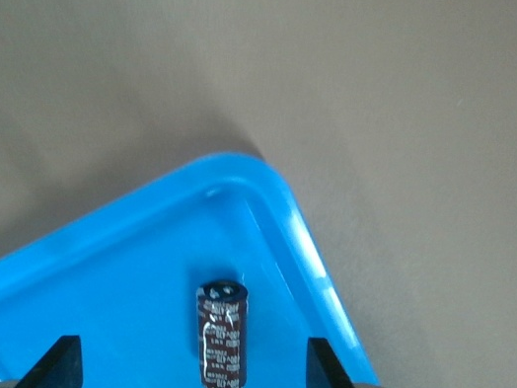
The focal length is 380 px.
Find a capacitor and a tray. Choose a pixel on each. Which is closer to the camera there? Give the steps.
Capacitor: pixel (223, 337), depth ≈ 21.4 cm
Tray: pixel (97, 298), depth ≈ 23.8 cm
Compare the depths: 21.4 < 23.8
Answer: capacitor
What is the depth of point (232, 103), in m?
0.210
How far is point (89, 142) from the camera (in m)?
0.215
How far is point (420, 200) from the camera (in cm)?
22.5
